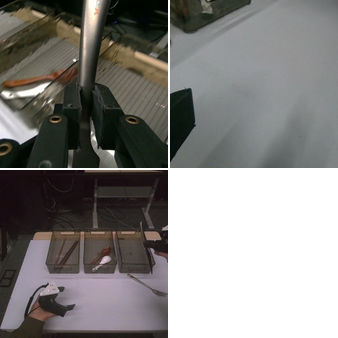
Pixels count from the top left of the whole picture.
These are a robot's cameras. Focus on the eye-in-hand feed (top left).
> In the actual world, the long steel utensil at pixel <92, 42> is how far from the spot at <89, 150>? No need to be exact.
Around 6 cm
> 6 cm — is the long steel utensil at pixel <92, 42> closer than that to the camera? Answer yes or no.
No
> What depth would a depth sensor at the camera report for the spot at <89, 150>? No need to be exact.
Around 9 cm
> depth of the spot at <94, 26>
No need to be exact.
Around 8 cm
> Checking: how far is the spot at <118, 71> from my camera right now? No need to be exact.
Around 36 cm
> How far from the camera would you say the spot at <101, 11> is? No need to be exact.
Around 8 cm
